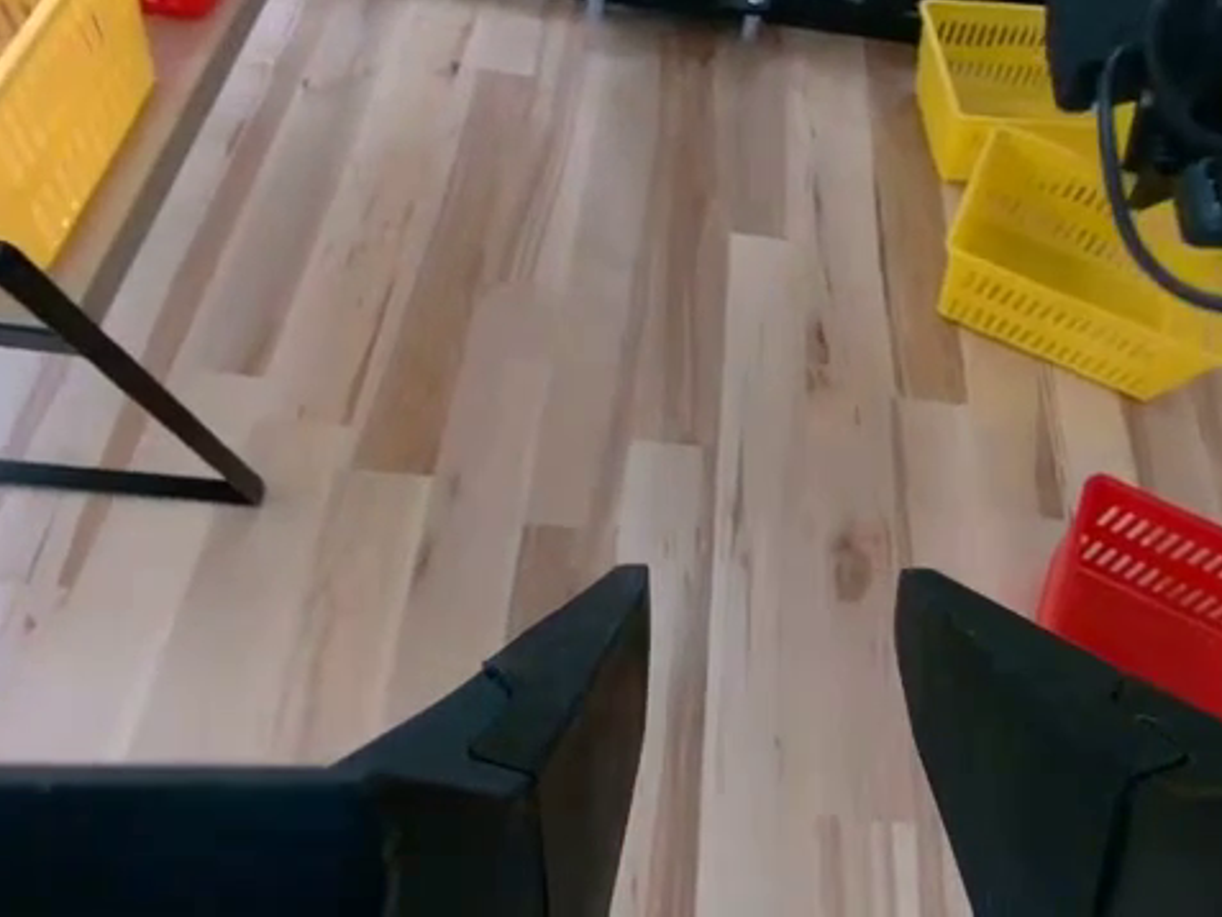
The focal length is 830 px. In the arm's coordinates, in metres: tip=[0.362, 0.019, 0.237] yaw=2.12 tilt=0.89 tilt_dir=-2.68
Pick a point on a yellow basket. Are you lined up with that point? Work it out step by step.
Yellow basket: pixel (21, 80)
Where the gripper would land, going straight down: (672, 839)
Error right in the picture ≈ -0.183 m
Error up in the picture ≈ 0.154 m
Picture right, in the arm's axes = (cos(yaw), sin(yaw)) = (cos(2.12), sin(2.12)) = (-0.522, 0.853)
Picture up, in the arm's axes = (-sin(yaw), cos(yaw)) = (-0.853, -0.522)
Move = error right × picture right + error up × picture up = -0.183 × (-0.522, 0.853) + 0.154 × (-0.853, -0.522) = (-0.036, -0.236) m
New position = tip + move = (0.362, 0.019) + (-0.036, -0.236) = (0.326, -0.217) m
Distance to move = √((-0.036)² + (-0.236)²) = 0.239 m
Lined up (within 0.02 m)? 0.239 ≥ 0.02, so no
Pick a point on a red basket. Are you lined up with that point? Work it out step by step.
Red basket: pixel (1205, 613)
Where the gripper would land, going straight down: (672, 839)
Error right in the picture ≈ 0.250 m
Error up in the picture ≈ 0.099 m
Picture right, in the arm's axes = (cos(yaw), sin(yaw)) = (cos(2.12), sin(2.12)) = (-0.522, 0.853)
Picture up, in the arm's axes = (-sin(yaw), cos(yaw)) = (-0.853, -0.522)
Move = error right × picture right + error up × picture up = 0.250 × (-0.522, 0.853) + 0.099 × (-0.853, -0.522) = (-0.215, 0.162) m
New position = tip + move = (0.362, 0.019) + (-0.215, 0.162) = (0.147, 0.181) m
Distance to move = √((-0.215)² + 0.162²) = 0.269 m
Lined up (within 0.02 m)? 0.269 ≥ 0.02, so no
